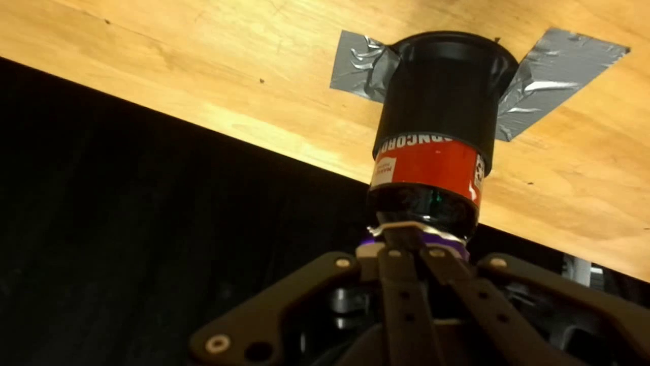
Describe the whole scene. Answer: A dark gripper reaches toward a jar with a red label, which sits partly inside a black cylindrical holder. The holder is fixed to a light wooden surface with strips of silver tape. The area beyond the edge of the wood is very dark.
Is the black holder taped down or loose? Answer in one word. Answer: Taped
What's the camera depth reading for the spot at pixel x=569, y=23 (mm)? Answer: 205 millimeters
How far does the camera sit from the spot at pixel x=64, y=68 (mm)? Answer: 412 millimeters
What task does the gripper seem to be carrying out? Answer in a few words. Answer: Handling a jar at a black holder
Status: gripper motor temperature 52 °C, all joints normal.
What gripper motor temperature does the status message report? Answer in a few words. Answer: 52 °C
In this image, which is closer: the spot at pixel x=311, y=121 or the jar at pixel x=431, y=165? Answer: The jar at pixel x=431, y=165
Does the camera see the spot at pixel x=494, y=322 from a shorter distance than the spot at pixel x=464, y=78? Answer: Yep
